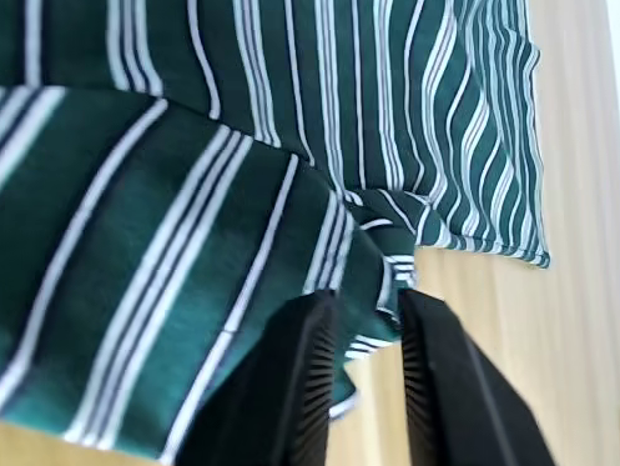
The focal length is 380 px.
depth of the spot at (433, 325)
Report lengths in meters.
0.072
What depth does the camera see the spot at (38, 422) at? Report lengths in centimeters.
9.7
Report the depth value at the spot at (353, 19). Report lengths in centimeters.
19.5
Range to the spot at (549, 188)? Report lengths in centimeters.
37.6
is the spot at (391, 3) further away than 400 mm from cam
No
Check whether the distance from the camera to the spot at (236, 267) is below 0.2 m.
Yes
